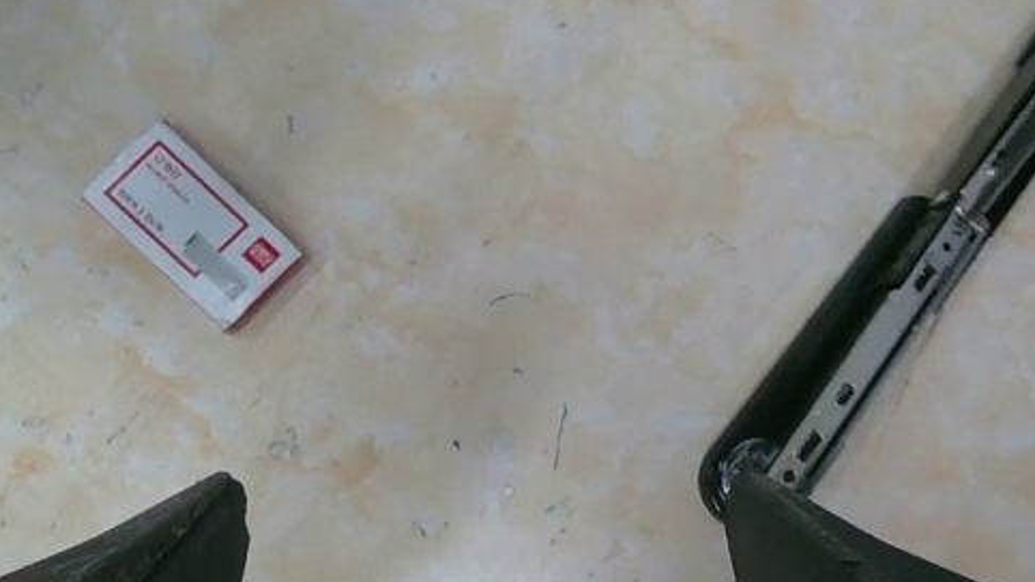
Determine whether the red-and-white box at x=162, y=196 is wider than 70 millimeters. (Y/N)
N.
